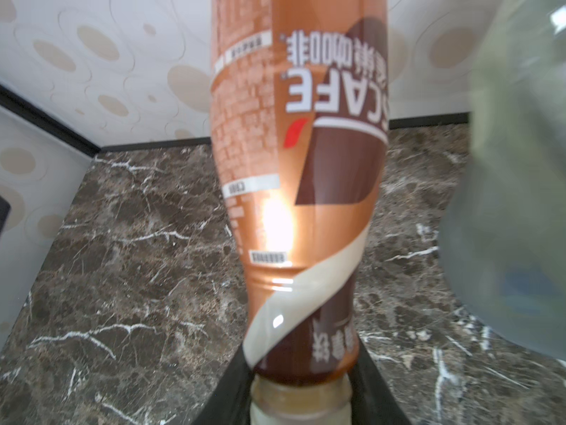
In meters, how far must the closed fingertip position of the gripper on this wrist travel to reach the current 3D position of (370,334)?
0.269

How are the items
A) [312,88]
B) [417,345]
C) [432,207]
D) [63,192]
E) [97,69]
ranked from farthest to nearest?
[63,192] > [97,69] > [432,207] > [417,345] > [312,88]

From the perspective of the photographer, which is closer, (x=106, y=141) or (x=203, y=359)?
(x=203, y=359)

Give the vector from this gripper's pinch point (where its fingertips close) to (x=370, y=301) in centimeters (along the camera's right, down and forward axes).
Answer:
(11.8, 6.9, 23.4)

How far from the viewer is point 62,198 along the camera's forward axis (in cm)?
68.6

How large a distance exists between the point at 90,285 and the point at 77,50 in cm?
41.5

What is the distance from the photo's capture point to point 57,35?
0.430m

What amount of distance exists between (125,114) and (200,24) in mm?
330

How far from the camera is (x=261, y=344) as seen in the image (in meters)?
0.066

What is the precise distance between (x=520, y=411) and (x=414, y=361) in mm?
109

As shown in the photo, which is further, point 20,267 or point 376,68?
point 20,267

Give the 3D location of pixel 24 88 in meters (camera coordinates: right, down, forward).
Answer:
(-0.555, -0.252, 0.562)

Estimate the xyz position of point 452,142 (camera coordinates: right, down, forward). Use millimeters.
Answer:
(280, -108, 367)

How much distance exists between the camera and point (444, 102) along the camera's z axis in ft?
1.287

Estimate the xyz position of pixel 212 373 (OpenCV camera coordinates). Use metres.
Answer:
(-0.105, 0.228, 0.372)

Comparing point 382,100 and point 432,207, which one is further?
point 432,207

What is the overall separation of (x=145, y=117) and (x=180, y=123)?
0.264ft

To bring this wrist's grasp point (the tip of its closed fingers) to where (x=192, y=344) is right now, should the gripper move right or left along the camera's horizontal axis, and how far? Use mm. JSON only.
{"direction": "left", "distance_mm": 151}

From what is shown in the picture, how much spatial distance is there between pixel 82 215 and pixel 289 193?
28.98 inches

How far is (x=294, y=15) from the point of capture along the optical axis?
0.178 feet

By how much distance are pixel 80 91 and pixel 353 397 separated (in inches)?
28.24

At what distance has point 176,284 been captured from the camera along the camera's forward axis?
0.452 meters

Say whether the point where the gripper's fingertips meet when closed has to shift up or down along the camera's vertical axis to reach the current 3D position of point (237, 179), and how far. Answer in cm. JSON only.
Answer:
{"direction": "up", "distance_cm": 5.8}

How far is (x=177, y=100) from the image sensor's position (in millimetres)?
516

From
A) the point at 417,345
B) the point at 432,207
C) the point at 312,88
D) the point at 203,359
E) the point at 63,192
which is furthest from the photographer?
the point at 63,192

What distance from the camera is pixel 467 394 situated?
0.851 feet

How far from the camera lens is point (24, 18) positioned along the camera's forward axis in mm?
414
